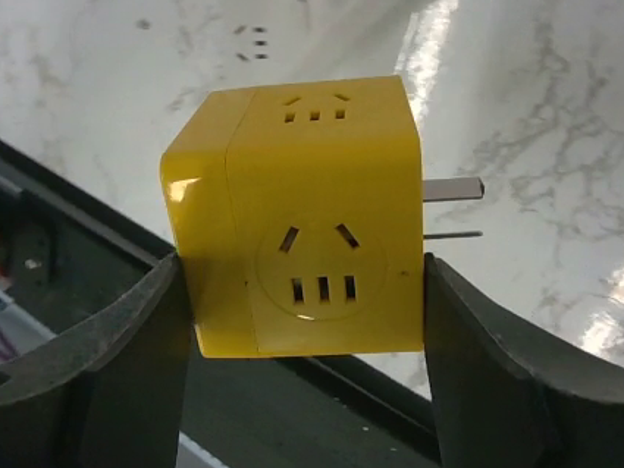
**How far do you reckon the spot at (420,324) is from the spot at (184,242)?
1. 5.9 cm 2. 0.6 cm 3. 1.3 cm 4. 2.8 cm**
1.

**Please tell me whether the spot at (88,364) or the spot at (420,324) is farther from the camera.
1. the spot at (88,364) 2. the spot at (420,324)**
2.

**How much extra depth does the spot at (523,273) have over the spot at (336,239)?
1. 28.4 cm 2. 7.8 cm 3. 14.9 cm**
3.

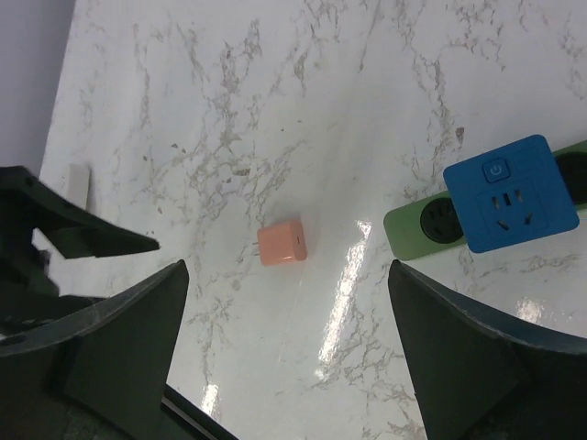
**How far do you reckon the spot at (101,295) is from the spot at (465,214)?
1. 54.2 cm 2. 26.6 cm**
1.

**Please tell me whether the spot at (224,29) or the spot at (101,295) is farther from the camera.
1. the spot at (101,295) 2. the spot at (224,29)**
1.

**How much extra depth does the spot at (353,194) have over the spot at (465,214)?
1. 23.1 cm 2. 13.3 cm**
2.

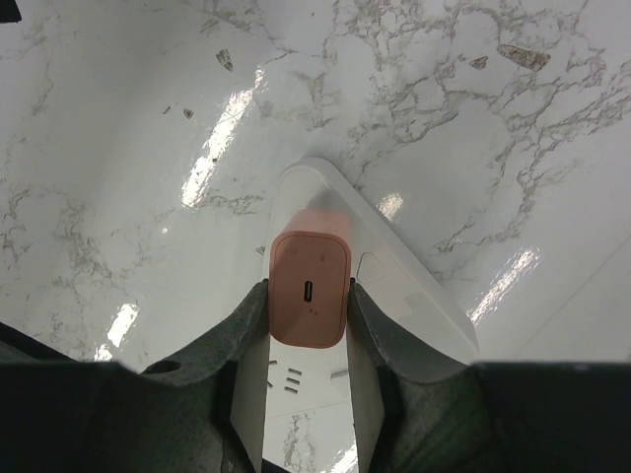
**How far do you reckon the spot at (292,309) is from the spot at (173,92)?
1. 13.9 cm 2. 3.9 cm 3. 7.4 cm**
1.

**Please tell me whether the spot at (292,309) or the spot at (173,92) is farther from the camera.
1. the spot at (173,92) 2. the spot at (292,309)**
1.

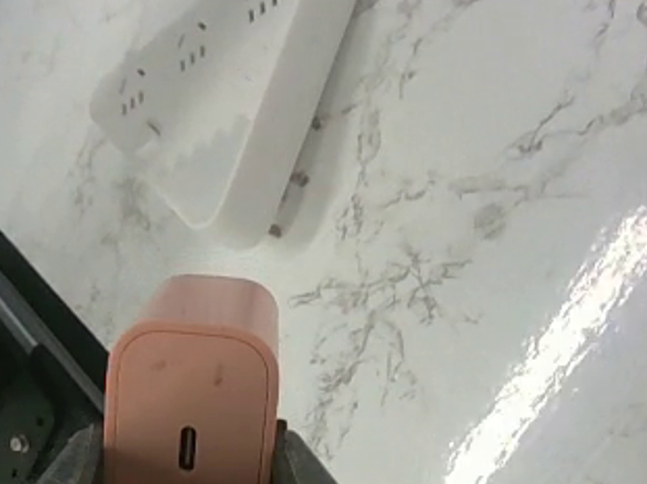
**How far do you reckon the spot at (88,194) is from the spot at (308,140)?
1. 15.4 cm 2. 7.5 cm 3. 3.6 cm 4. 32.0 cm**
1.

**Please tell me whether the spot at (281,123) or the spot at (119,175) is farther from the camera.
1. the spot at (281,123) 2. the spot at (119,175)**
2.

